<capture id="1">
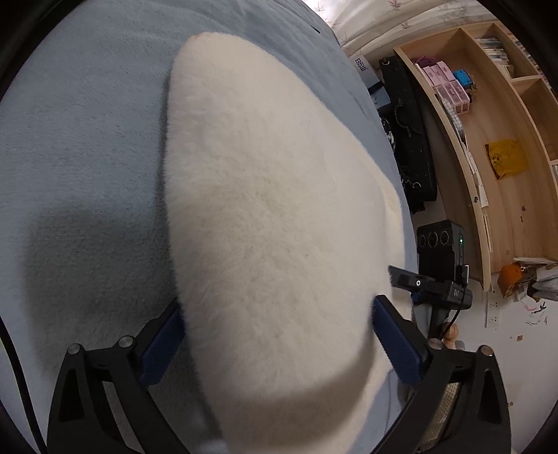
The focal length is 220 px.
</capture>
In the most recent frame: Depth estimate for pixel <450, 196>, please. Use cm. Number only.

74.5

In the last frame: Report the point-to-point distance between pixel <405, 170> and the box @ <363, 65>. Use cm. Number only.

62.9

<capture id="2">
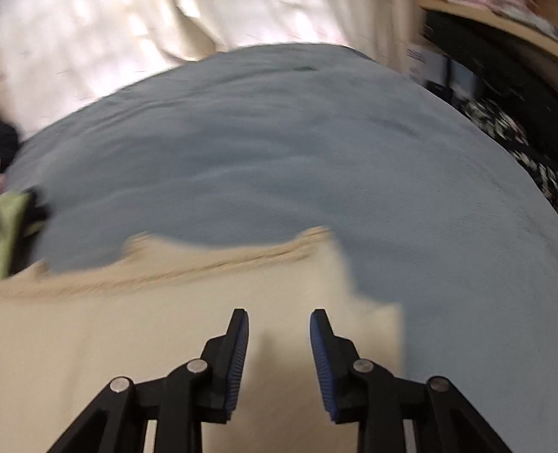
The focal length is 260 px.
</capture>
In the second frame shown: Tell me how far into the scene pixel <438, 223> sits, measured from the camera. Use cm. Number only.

22.8

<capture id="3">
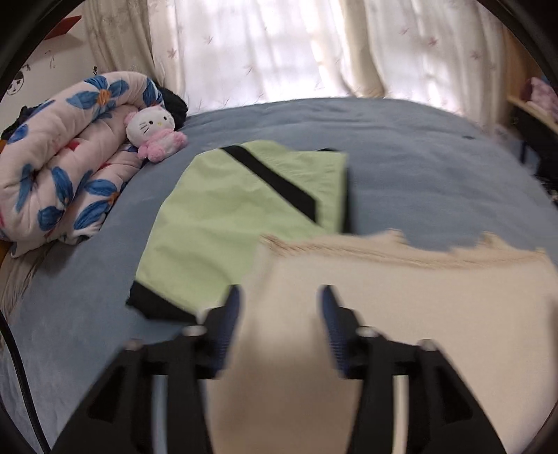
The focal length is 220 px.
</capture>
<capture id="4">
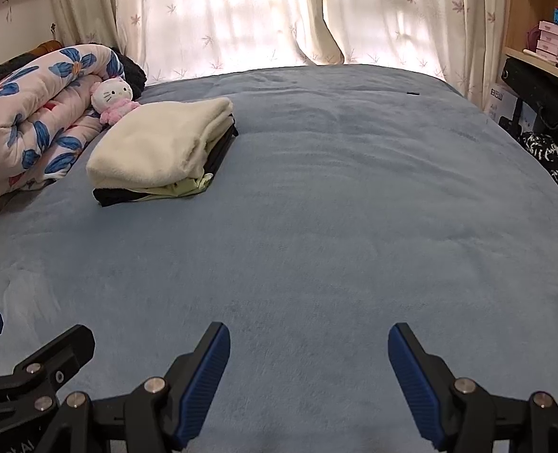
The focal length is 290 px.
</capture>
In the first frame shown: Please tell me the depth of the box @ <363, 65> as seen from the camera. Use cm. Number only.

79.4

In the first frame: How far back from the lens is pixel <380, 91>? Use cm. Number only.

77.7

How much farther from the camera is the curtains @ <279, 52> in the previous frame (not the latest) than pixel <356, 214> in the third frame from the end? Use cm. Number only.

46.5

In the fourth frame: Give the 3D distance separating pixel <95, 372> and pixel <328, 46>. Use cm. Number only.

138.5

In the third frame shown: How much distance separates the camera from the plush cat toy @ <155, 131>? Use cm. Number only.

50.5

